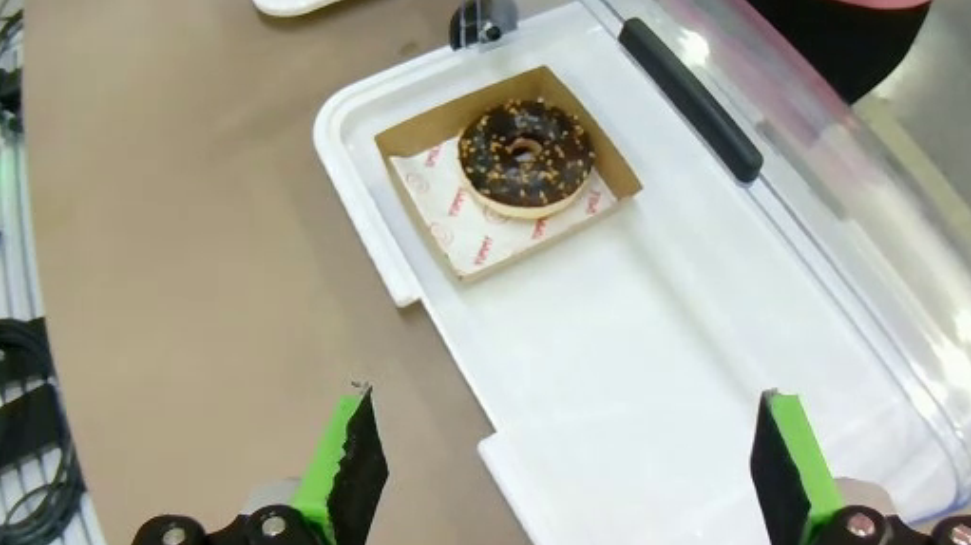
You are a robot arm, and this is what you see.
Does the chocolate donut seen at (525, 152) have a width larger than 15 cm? no
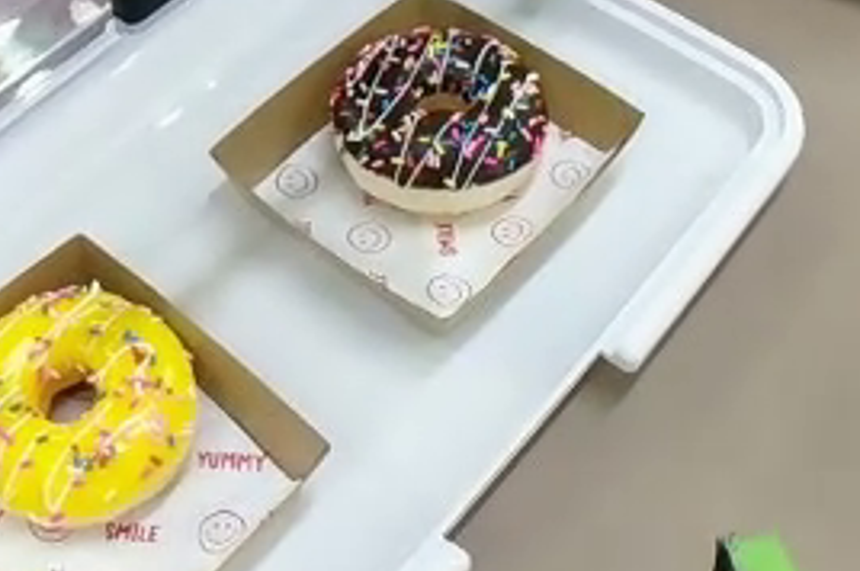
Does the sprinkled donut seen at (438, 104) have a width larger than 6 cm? yes
